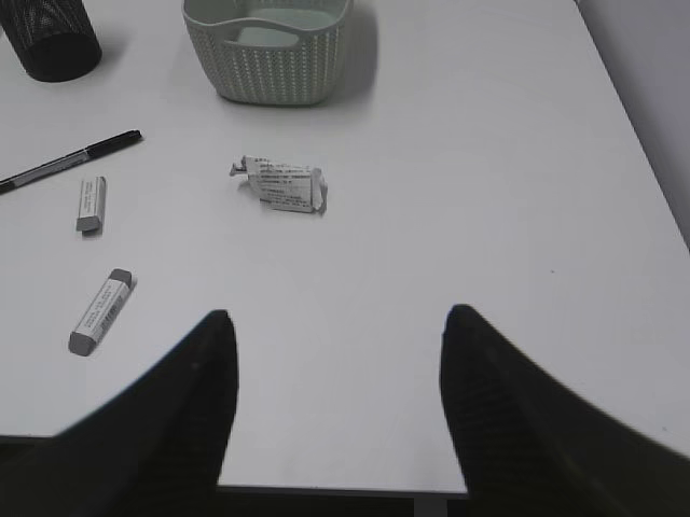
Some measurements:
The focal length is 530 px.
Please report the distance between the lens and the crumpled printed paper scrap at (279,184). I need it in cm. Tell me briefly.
Measured from the camera, the crumpled printed paper scrap at (279,184) is 42.6 cm away.
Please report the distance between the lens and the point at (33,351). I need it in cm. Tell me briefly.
Measured from the camera, the point at (33,351) is 36.7 cm away.
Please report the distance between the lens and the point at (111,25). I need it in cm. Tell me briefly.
Measured from the camera, the point at (111,25) is 60.7 cm away.
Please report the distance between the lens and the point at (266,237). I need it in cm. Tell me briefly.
Measured from the camera, the point at (266,237) is 42.9 cm away.
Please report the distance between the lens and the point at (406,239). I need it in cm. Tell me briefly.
Measured from the camera, the point at (406,239) is 43.0 cm away.
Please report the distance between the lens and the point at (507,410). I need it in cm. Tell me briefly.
Measured from the camera, the point at (507,410) is 8.3 cm away.
